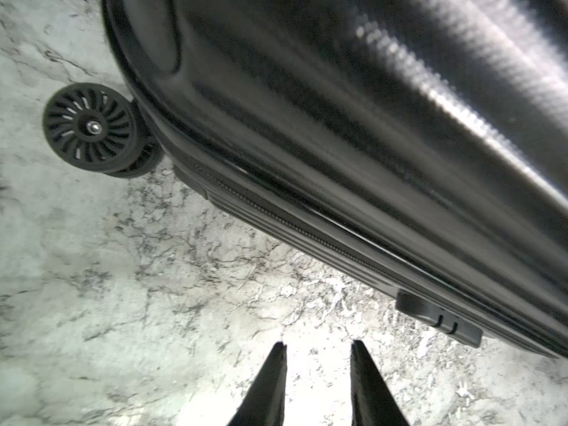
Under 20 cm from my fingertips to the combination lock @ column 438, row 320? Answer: Yes
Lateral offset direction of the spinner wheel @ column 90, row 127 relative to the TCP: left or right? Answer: Left
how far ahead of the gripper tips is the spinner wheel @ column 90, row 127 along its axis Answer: About 9.4 cm
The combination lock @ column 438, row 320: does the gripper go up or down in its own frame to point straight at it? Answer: Down
